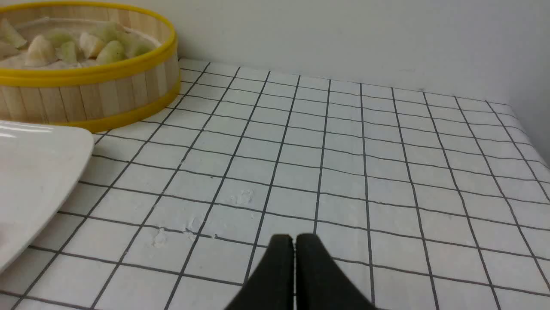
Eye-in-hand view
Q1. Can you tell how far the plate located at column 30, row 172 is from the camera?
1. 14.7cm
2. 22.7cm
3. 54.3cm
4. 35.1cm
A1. 4

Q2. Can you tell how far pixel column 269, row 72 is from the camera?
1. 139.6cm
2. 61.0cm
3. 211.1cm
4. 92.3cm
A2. 2

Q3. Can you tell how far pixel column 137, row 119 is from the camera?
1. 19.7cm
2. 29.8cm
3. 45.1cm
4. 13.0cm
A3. 3

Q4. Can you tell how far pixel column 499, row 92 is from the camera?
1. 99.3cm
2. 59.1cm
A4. 2

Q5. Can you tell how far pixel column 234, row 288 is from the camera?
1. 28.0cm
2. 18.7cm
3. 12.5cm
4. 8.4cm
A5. 1

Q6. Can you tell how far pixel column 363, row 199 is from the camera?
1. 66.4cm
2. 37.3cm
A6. 2

